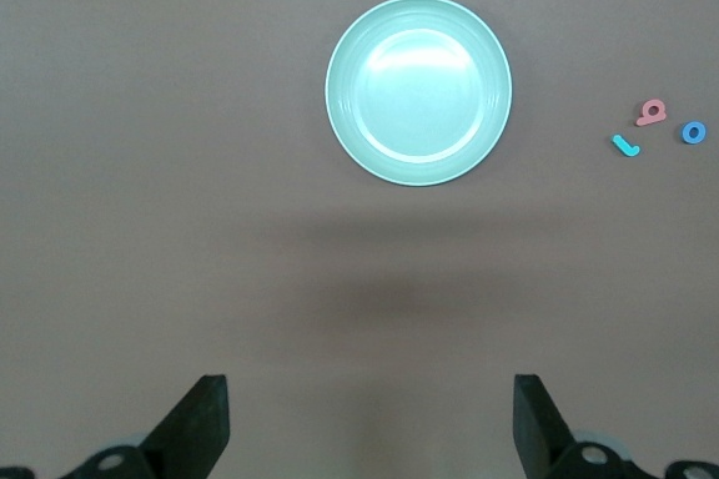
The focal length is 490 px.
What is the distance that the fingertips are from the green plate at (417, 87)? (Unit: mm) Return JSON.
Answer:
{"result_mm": 411}
